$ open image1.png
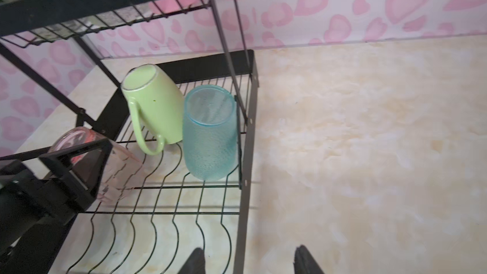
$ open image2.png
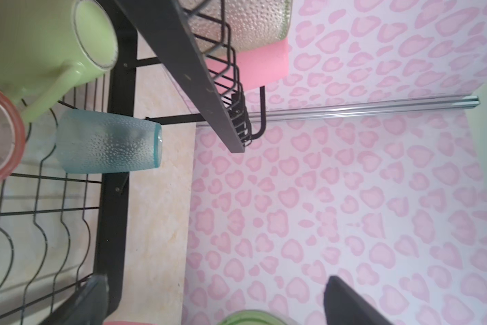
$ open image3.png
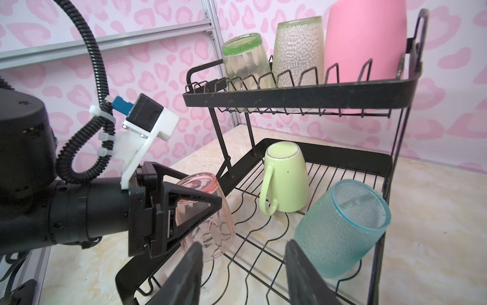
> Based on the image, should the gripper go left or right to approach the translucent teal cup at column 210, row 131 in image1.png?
left
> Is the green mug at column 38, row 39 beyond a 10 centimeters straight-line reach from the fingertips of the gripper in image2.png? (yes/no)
yes
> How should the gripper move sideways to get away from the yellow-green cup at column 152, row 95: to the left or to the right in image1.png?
right
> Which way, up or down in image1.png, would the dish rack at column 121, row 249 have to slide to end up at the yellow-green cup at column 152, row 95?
up
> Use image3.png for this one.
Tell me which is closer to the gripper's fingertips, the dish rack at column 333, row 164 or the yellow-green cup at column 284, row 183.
the yellow-green cup
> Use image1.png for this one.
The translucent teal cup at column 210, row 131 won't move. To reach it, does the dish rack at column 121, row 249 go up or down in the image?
up
